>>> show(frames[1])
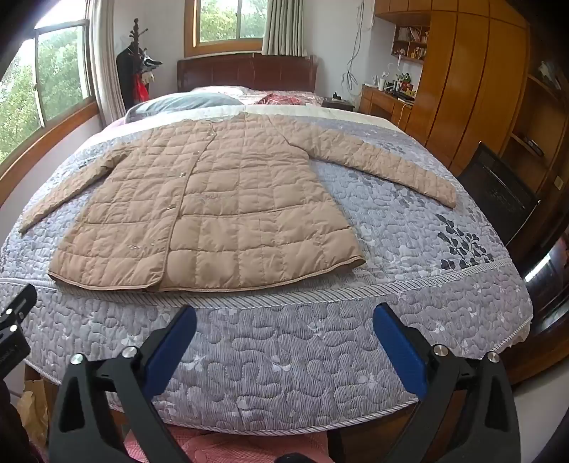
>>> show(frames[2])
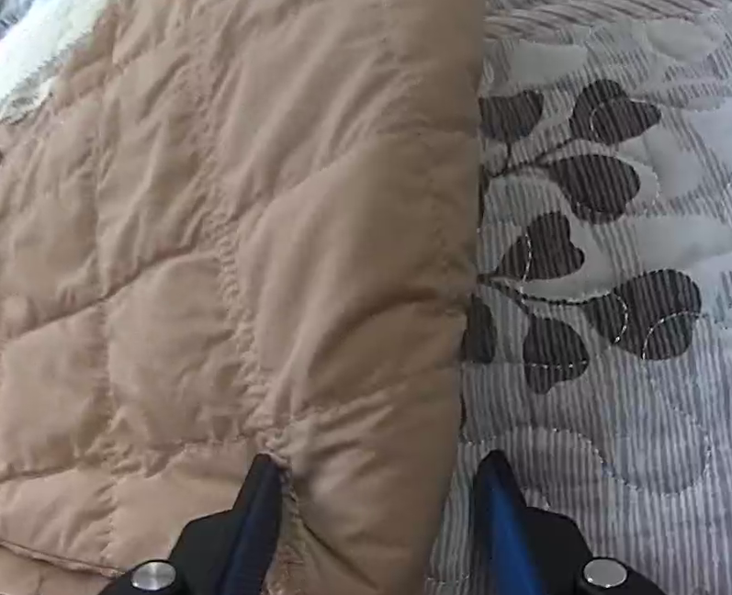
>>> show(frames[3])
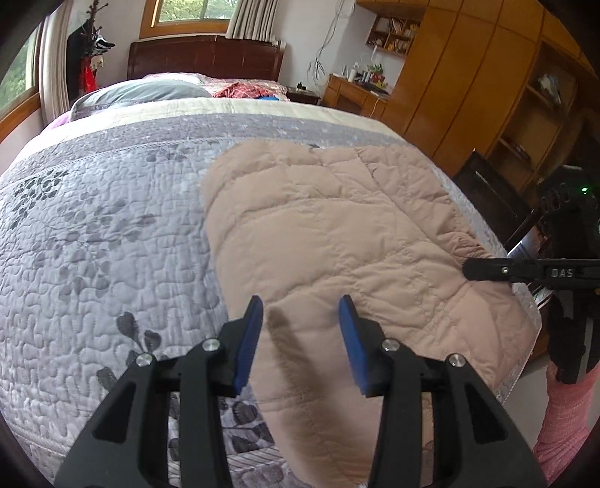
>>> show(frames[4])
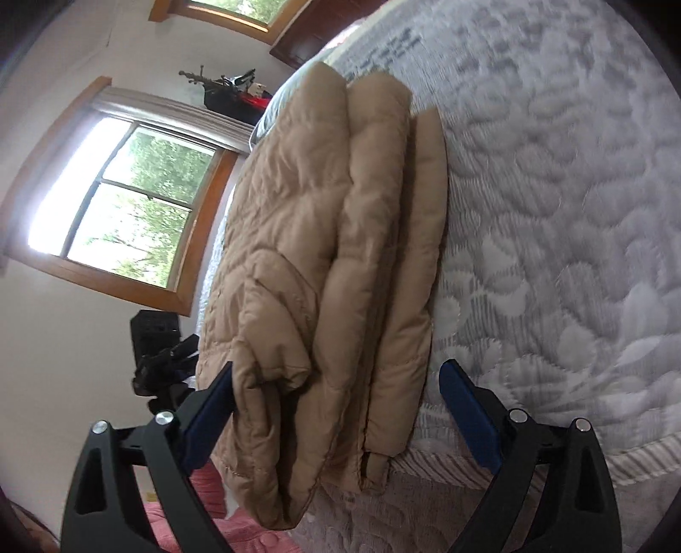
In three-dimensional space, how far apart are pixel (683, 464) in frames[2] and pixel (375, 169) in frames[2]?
Close to 0.088 m.
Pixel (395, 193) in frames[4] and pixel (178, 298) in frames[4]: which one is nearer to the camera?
That's pixel (395, 193) in frames[4].
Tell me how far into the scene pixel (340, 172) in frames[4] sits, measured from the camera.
0.115 m.
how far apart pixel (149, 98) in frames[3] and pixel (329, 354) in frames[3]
roughly 1.059 m
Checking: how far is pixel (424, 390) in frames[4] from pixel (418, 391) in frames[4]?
About 0.005 m, straight-line.
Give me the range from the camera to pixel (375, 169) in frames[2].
About 0.112 m.
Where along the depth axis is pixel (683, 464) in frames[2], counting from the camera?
That's 0.098 m.
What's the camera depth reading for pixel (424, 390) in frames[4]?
It's 0.118 m away.
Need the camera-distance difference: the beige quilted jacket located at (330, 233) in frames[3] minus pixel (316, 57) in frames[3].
Just about -2.023 m.
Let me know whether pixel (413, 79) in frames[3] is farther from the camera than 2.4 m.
Nope
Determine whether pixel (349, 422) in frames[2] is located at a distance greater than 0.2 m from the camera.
Nope
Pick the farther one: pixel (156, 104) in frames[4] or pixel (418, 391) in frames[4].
Looks like pixel (156, 104) in frames[4].
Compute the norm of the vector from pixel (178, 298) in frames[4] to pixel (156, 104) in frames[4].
Around 1.713 m.
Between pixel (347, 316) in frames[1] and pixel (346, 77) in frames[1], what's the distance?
That's roughly 3.251 m.
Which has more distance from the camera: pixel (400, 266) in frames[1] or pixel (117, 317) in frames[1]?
Pixel (400, 266) in frames[1] sits farther back.
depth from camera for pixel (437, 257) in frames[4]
Its depth is about 0.123 m.
